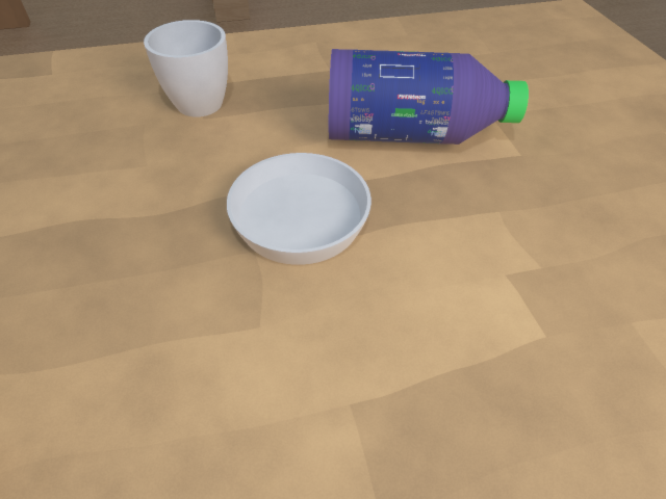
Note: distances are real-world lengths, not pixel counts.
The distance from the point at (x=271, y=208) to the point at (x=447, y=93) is 14.3 cm.
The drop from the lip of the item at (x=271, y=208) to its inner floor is 1.4 cm.
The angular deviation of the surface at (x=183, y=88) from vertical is 10 degrees.
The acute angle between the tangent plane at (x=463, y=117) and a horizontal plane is 80 degrees.
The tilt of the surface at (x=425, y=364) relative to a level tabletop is 0 degrees.
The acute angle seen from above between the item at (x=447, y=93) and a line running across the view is 3 degrees.
